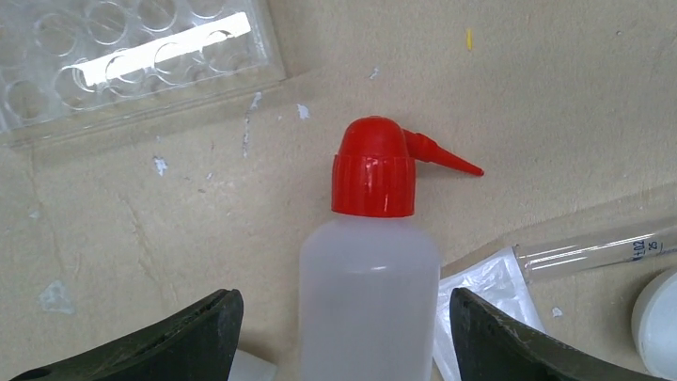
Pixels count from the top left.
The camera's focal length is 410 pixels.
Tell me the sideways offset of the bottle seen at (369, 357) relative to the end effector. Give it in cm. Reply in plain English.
Taken left-right from the claw, the bottle seen at (369, 357) is located 0.9 cm right.

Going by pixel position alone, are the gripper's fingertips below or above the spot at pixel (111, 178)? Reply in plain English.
In the image, the gripper's fingertips are below the spot at pixel (111, 178).

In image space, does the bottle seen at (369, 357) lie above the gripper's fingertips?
No.

